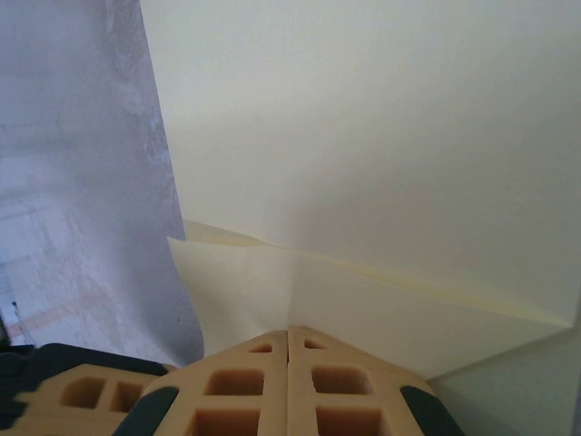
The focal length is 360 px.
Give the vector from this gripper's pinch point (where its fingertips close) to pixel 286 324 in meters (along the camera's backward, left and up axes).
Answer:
(-0.001, 0.001, 0.005)

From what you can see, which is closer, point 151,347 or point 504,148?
point 504,148

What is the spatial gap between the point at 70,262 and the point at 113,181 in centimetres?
12.6

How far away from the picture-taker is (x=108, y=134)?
14.1 cm

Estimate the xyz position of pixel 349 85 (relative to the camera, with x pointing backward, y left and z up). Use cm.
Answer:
(-6.4, -1.1, 2.3)

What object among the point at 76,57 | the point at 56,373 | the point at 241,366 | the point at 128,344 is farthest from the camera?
the point at 128,344

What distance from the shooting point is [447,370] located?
0.065 metres

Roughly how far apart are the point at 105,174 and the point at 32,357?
0.077 m

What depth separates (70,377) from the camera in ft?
0.343

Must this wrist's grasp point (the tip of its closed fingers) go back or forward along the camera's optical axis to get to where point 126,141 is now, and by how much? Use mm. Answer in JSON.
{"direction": "forward", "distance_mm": 38}

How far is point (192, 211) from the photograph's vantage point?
0.366 ft

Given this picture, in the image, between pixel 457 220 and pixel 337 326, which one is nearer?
pixel 457 220

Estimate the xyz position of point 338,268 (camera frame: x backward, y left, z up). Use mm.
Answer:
(-77, -11, -11)

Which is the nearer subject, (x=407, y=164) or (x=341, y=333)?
(x=407, y=164)

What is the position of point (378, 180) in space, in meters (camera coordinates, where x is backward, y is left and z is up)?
(-0.065, -0.016, 0.006)

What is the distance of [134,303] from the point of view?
0.566ft

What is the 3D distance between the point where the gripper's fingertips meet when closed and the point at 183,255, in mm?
51

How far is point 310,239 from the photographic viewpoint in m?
0.080

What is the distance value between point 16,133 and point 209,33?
0.238m

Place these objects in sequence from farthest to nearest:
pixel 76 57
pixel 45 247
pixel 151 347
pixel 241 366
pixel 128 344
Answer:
pixel 45 247 > pixel 128 344 > pixel 151 347 > pixel 76 57 > pixel 241 366

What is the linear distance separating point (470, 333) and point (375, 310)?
1.9 cm

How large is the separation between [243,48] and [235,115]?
15 millimetres

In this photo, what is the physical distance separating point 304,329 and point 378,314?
23 millimetres

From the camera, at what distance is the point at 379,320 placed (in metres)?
0.073

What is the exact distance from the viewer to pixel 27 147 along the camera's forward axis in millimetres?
237

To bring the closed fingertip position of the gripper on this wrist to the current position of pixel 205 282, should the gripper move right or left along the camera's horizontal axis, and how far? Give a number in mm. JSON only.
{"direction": "left", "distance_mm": 28}

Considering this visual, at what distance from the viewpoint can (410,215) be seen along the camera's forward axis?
0.062 meters
